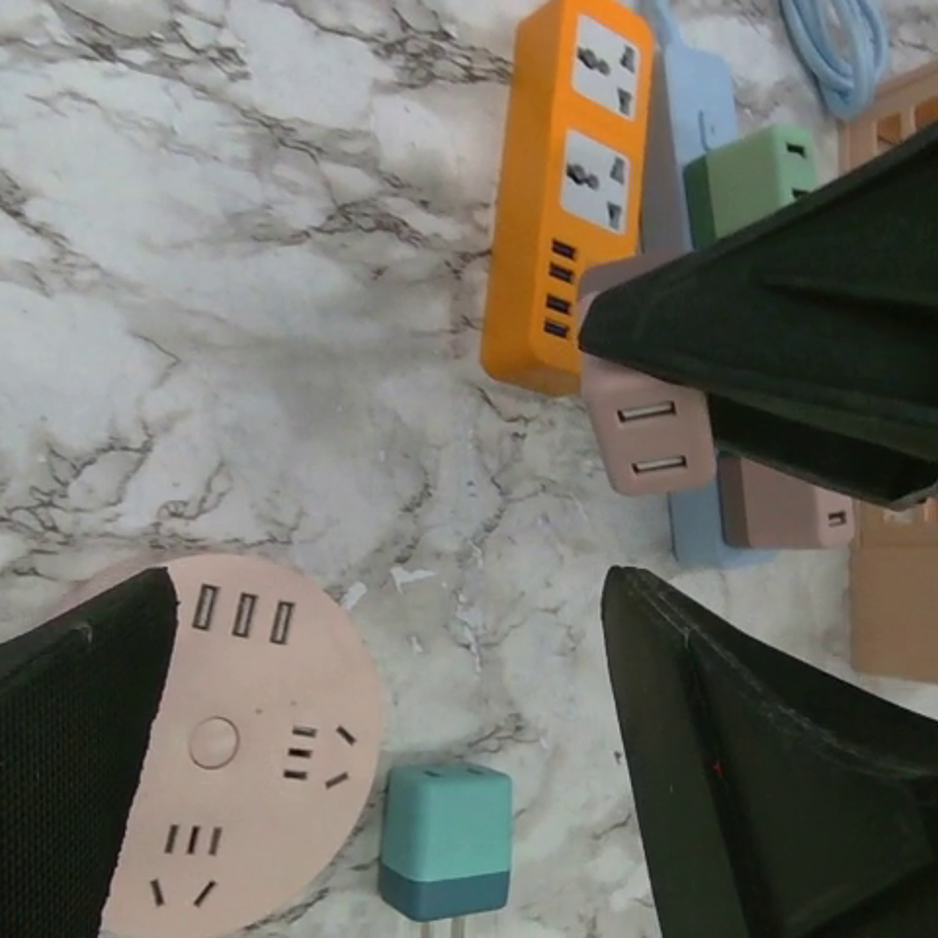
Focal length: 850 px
Q1. What's the distance from the claw tips to the orange power strip?
A: 24.1 cm B: 13.2 cm C: 43.9 cm
A1. A

Q2. What's the distance from the claw tips to the plug seen at (448, 811)?
A: 16.5 cm B: 11.6 cm
A2. A

